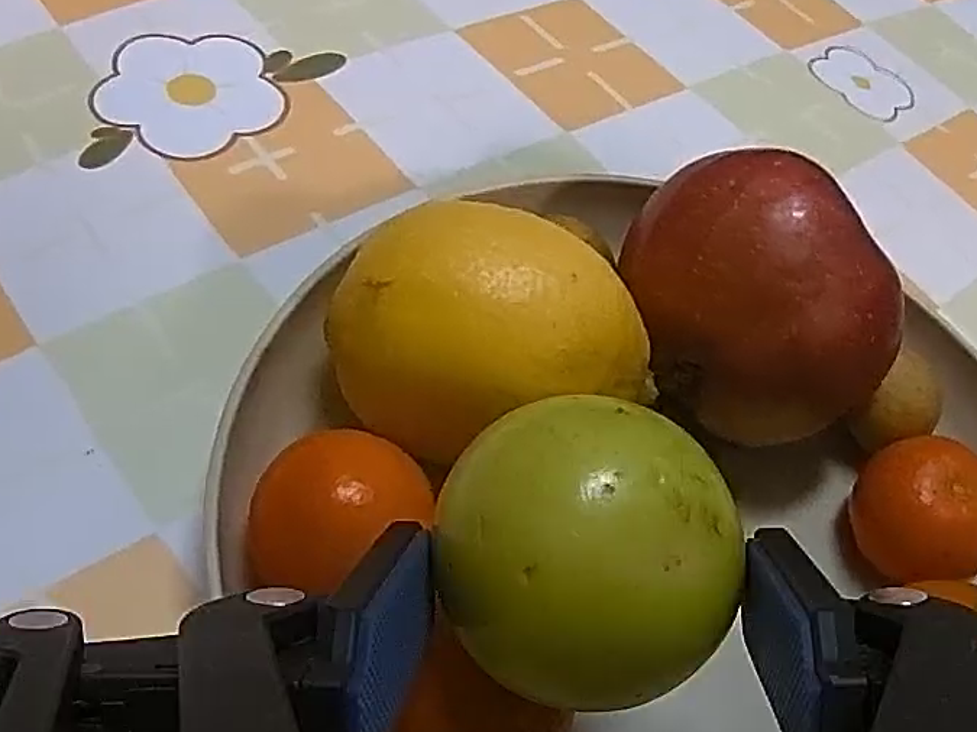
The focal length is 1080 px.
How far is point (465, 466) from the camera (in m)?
0.146
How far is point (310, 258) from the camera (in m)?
0.258
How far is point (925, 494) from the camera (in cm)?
22.3
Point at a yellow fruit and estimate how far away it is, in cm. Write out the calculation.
Location: (471, 311)
Endpoints: (333, 365), (616, 277)
Apparent size = sqrt((616 - 333)^2 + (365 - 277)^2) = 296 px
Actual size ≈ 5.7 cm
Depth = focal length * actual size / apparent size = 1080 * 5.7 / 296 = 20.8 cm
